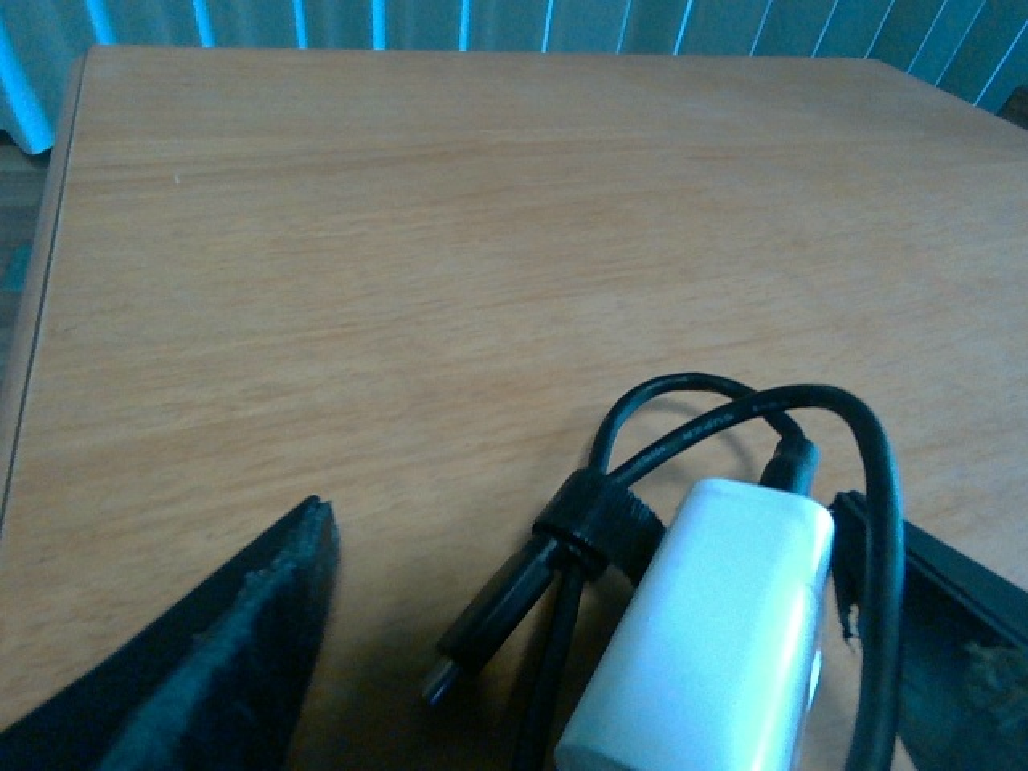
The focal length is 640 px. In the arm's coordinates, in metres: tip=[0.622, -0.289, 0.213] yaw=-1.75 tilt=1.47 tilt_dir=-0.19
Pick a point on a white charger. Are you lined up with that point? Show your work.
White charger: pixel (707, 644)
Where the gripper would land if lowered vertically: (567, 551)
Offset right in the picture ≈ 0.015 m
Offset up in the picture ≈ -0.024 m
Picture right, in the arm's axes = (cos(yaw), sin(yaw)) = (cos(-1.75), sin(-1.75)) = (-0.178, -0.984)
Picture up, in the arm's axes = (-sin(yaw), cos(yaw)) = (0.984, -0.178)
Move = offset right × picture right + offset up × picture up = 0.015 × (-0.178, -0.984) + (-0.024) × (0.984, -0.178) = (-0.026, -0.010) m
New position = tip + move = (0.622, -0.289) + (-0.026, -0.010) = (0.596, -0.299) m
Length of the move = √((-0.026)² + (-0.010)²) = 0.028 m
Lined up (within 0.02 m)? 0.028 ≥ 0.02, so no
